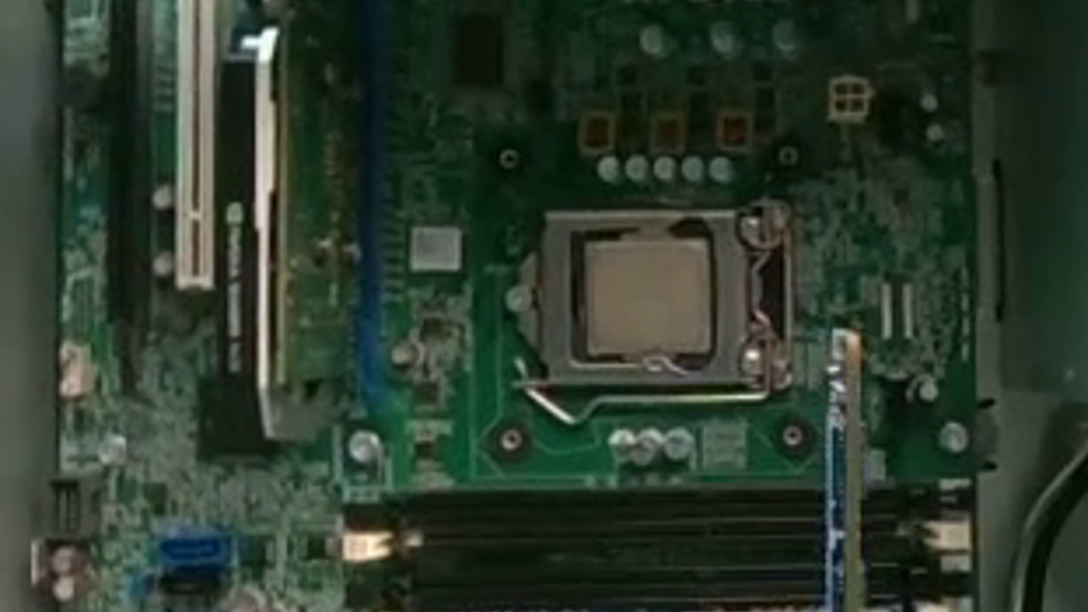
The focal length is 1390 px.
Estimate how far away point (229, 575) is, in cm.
36.4
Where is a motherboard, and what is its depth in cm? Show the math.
Position in the image: (484, 208)
Endpoints: (61, 283), (974, 283)
Size in pixels = 974 - 61 = 913 px
Physical size ~ 24.3 cm
Distance from the camera = focal length * physical size / size in pixels = 1390 * 24.3 / 913 = 37.0 cm
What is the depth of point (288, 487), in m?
0.37
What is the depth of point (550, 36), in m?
0.37
